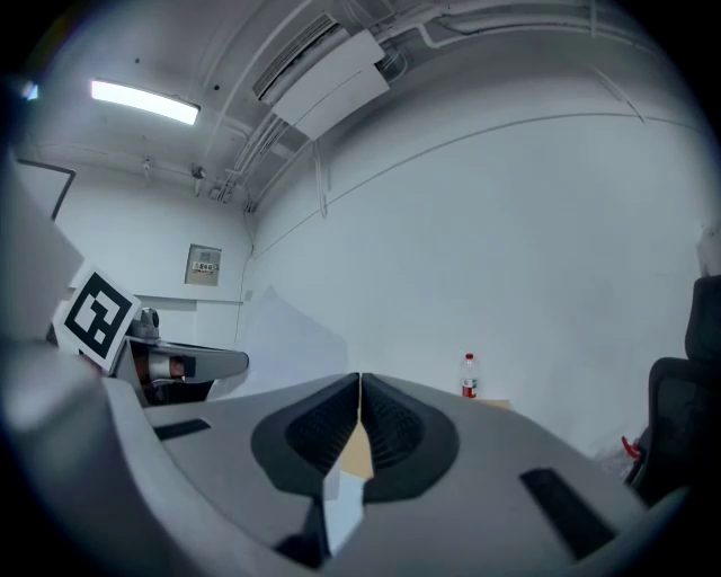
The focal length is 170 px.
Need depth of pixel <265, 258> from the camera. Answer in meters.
Roughly 1.974m.
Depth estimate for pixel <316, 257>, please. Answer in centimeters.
Its depth is about 134.8cm.
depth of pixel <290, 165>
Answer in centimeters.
Roughly 173.8cm from the viewpoint.
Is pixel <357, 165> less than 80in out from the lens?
yes
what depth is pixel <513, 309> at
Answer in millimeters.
Pixel <513, 309> sits about 581mm away.
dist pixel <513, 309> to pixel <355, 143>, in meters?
It comes to 1.730m.
